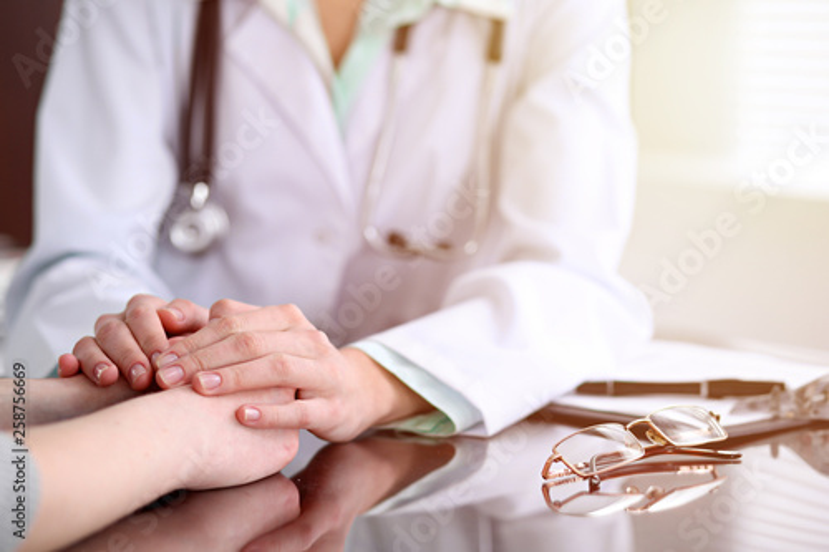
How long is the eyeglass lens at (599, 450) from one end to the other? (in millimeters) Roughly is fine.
49 mm

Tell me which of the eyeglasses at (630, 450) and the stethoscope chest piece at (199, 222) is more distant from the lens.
the stethoscope chest piece

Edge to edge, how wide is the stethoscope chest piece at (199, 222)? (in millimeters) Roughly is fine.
43 mm

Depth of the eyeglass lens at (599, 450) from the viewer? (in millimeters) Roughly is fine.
812 mm

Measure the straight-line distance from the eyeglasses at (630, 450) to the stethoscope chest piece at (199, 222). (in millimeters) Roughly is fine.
499 mm

